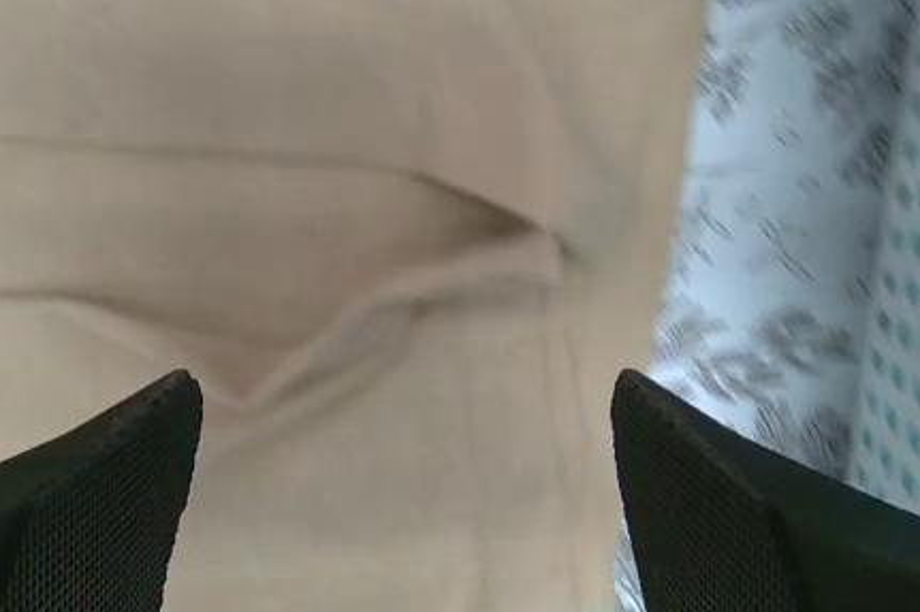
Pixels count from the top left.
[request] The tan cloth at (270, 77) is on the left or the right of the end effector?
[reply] Left
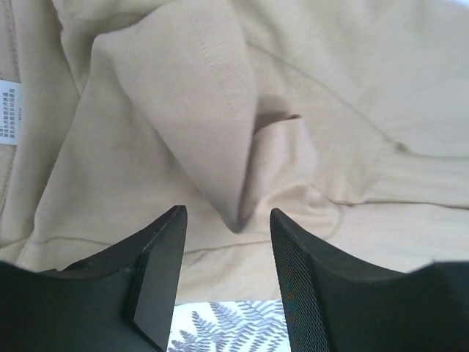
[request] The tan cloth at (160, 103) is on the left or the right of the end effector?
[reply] Left
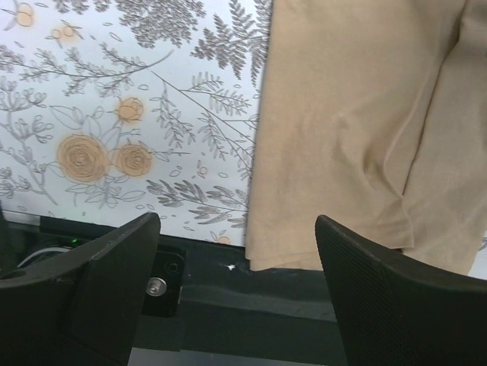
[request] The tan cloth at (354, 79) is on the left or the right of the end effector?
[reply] Right
